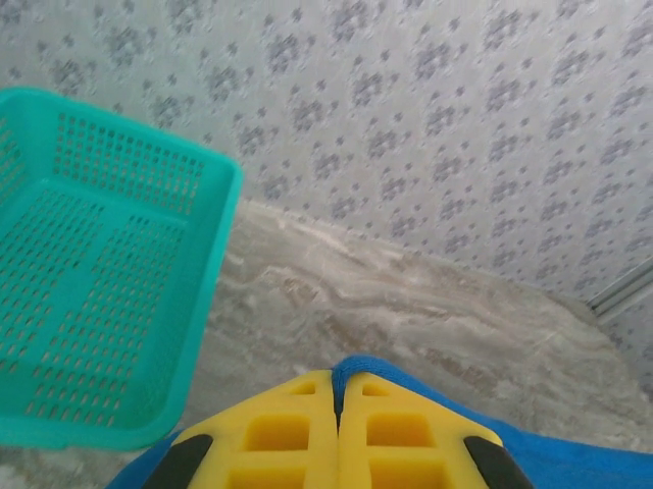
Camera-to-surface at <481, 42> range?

approximately 0.488 m

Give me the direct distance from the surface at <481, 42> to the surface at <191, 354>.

approximately 0.479 m

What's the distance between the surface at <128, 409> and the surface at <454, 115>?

approximately 0.524 m

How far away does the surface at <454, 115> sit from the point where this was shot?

approximately 0.557 m

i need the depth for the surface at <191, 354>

approximately 0.311 m

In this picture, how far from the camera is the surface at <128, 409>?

approximately 0.358 m

